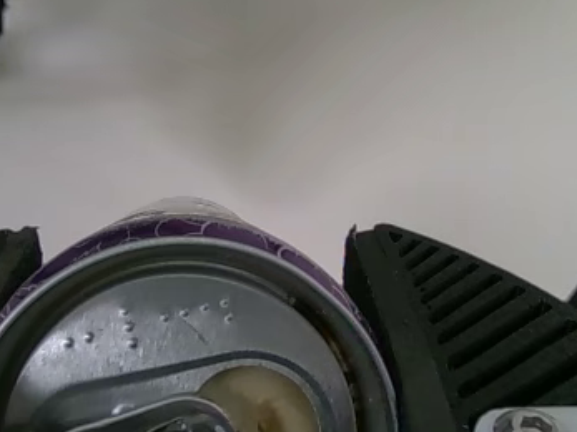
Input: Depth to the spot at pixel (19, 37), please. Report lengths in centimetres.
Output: 33.0
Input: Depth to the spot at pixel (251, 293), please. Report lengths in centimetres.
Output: 8.6
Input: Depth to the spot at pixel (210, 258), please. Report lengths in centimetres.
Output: 8.6
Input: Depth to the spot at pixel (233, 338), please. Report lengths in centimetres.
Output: 8.4
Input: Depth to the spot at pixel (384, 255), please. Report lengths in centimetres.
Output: 10.8
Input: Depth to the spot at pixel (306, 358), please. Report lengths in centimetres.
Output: 8.5
